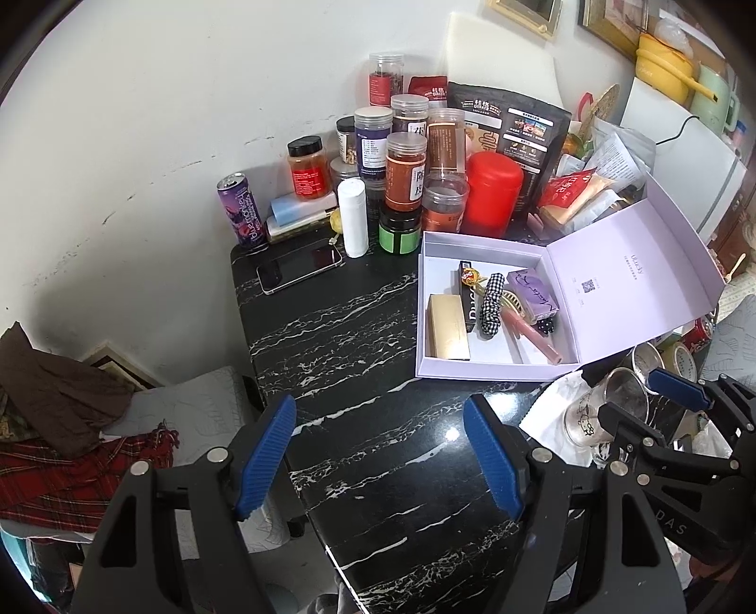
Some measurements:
Depth reading at the phone? Measure in millimeters. A rough figure will do. Write numbers in words.
=> Four hundred eighty-seven millimetres
How far away does the can near <237, 199> sit from the point where this was shot? Measure in millimeters. A rough figure will do. Write numbers in words.
=> Four hundred seventeen millimetres
Determine the length of the phone. Measure in millimeters. A rough figure will do. Write numbers in words.
=> One hundred forty-five millimetres
The can near <237, 199> and the white bottle near <353, 205>: distance? Measure in millimeters. A rough figure will do. Write numbers in words.
=> Two hundred four millimetres
